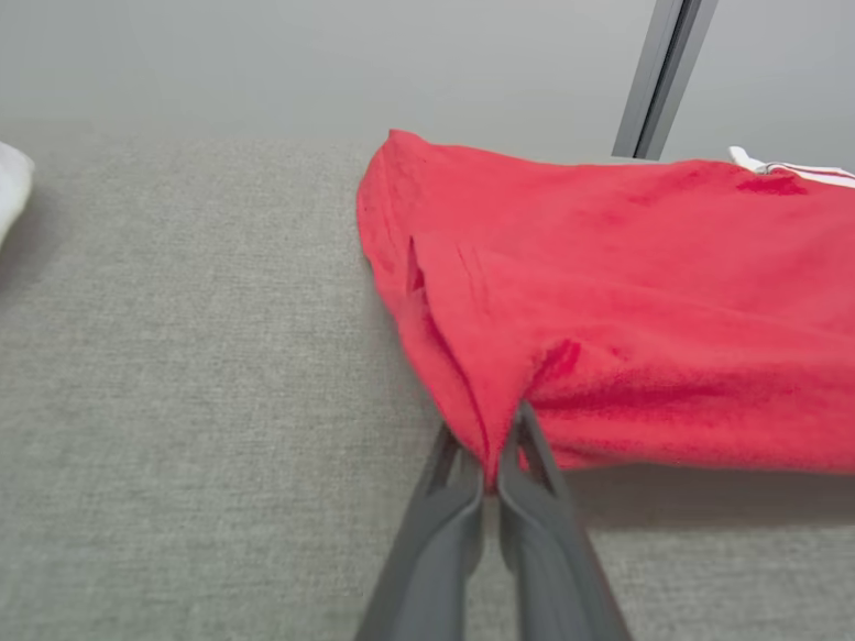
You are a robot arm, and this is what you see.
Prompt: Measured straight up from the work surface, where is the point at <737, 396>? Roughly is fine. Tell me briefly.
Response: It's 2 cm up.

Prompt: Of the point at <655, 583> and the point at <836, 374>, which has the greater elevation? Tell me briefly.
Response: The point at <836, 374> is higher.

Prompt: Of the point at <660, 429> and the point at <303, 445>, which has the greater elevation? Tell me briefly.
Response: The point at <660, 429> is higher.

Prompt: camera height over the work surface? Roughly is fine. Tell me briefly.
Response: It's 13 cm up.

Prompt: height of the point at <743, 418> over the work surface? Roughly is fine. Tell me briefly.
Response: It's 2 cm up.

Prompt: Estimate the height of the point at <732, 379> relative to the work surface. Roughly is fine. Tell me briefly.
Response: Its height is 3 cm.

